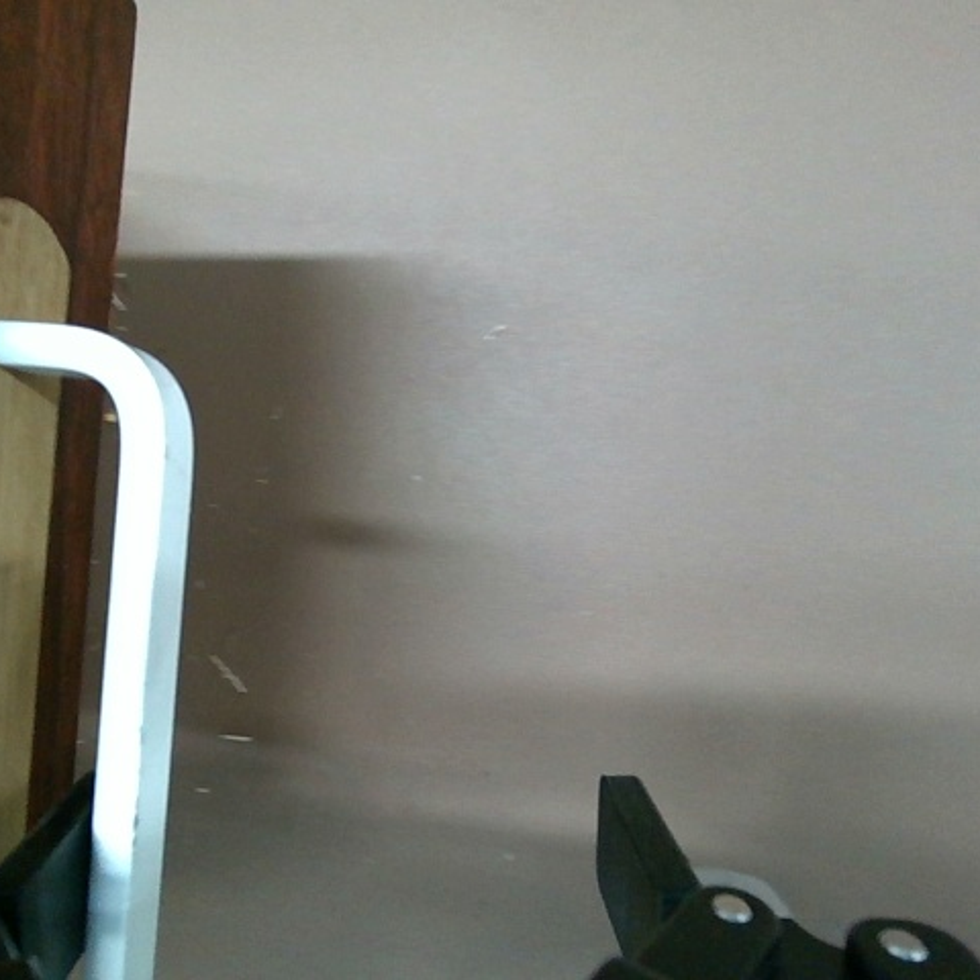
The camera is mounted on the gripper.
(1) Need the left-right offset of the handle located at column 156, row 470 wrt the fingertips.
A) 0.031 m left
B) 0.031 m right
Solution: A
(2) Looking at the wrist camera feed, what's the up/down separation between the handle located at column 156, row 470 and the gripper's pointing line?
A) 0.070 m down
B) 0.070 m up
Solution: B
